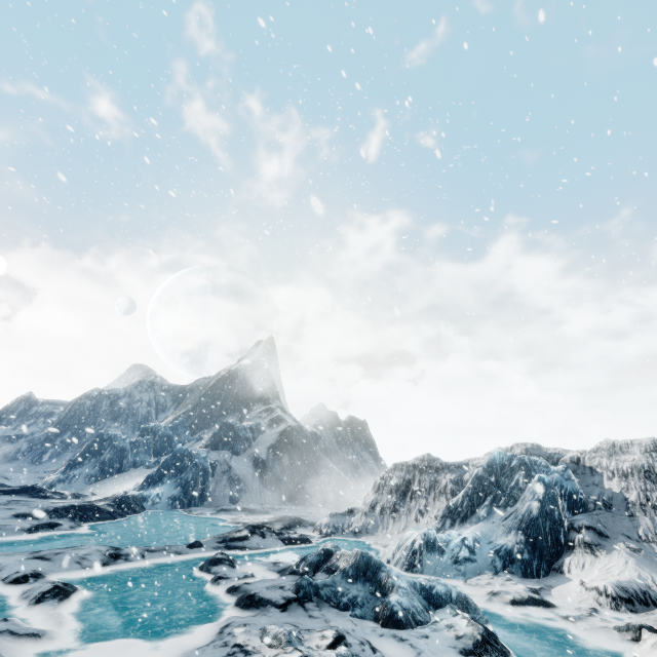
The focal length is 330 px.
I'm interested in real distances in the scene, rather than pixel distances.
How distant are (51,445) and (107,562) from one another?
8327 cm

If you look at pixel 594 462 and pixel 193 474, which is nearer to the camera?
pixel 594 462

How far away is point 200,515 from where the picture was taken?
88.5 ft

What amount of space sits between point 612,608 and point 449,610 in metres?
5.51

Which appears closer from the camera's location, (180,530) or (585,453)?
(585,453)

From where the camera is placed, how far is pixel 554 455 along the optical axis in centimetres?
2006

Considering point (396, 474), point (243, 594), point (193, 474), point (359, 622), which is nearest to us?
point (359, 622)

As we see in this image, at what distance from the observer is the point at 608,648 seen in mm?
7328

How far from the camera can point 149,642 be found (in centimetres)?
644

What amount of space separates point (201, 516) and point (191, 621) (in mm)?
21751

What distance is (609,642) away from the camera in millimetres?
7453

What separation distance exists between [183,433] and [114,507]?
100ft

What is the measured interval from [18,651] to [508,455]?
2062cm

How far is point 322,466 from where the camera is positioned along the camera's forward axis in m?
45.8

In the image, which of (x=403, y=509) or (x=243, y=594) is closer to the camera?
(x=243, y=594)

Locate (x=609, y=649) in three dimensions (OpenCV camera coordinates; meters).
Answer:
(6.24, 7.13, 7.30)

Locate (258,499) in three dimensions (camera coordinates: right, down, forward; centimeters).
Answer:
(-773, 1880, 3612)

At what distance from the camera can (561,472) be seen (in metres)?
16.8

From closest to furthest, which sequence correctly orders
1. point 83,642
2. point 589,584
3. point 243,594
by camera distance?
point 83,642 < point 243,594 < point 589,584

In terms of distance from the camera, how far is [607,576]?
10.7 meters

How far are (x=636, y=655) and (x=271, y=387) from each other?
6046cm

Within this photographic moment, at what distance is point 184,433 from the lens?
53875mm

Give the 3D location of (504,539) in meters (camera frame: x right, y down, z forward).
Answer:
(7.42, 8.89, 13.84)
